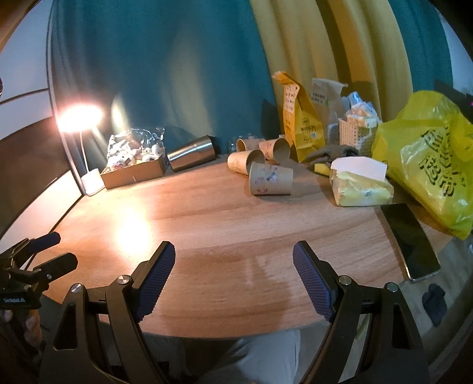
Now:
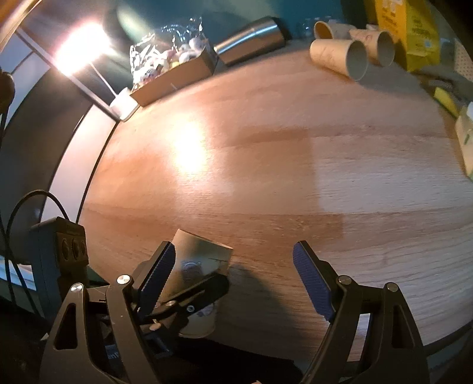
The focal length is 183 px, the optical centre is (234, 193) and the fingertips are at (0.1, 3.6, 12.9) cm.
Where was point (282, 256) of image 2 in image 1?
[197, 269]
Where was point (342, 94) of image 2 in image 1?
[243, 187]
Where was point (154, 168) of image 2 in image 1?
[114, 228]
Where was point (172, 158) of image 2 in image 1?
[127, 223]
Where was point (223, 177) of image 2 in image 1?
[161, 234]
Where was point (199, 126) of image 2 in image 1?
[149, 207]
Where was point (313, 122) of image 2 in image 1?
[222, 203]
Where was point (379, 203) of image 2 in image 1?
[260, 235]
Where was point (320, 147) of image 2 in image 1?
[223, 215]
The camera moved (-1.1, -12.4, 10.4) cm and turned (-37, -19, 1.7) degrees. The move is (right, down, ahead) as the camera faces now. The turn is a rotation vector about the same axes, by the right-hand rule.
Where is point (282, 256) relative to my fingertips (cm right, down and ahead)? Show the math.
In image 1: (197, 269)
Lens distortion: small
With the camera's turn undone = (197, 269) rotated by (37, 19, -1.7) degrees = (261, 145)
Shift in y = 145 - 256 = -111 px
Pixels from centre = 145 - 193 = -48 px
Depth = (focal length * move down - pixels from centre * move ahead) / shift = (183 * (-12.4) - (-48) * 10.4) / (-111) = (-2269.2 - (-499.2)) / (-111) = -1770 / (-111) = 15.9 cm
Right of the camera ~ 4.5 cm
Down from the camera ~ 5.9 cm
Offset = (right, down, depth) - fingertips = (4.5, 5.9, 15.9) - (0.1, 3.6, 12.9) = (4.4, 2.3, 3.0) cm
Would the fingertips close on that exact spot? no
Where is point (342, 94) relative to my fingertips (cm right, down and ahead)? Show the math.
In image 1: (243, 187)
Lens distortion: too large to triangulate
Depth by eye ~ 20.3 cm
Right of the camera ~ 15.6 cm
Down from the camera ~ -14.3 cm
Offset = (right, down, depth) - fingertips = (15.6, -14.3, 20.3) - (0.1, 3.6, 12.9) = (15.5, -17.9, 7.4) cm
Would the fingertips close on that exact spot? no
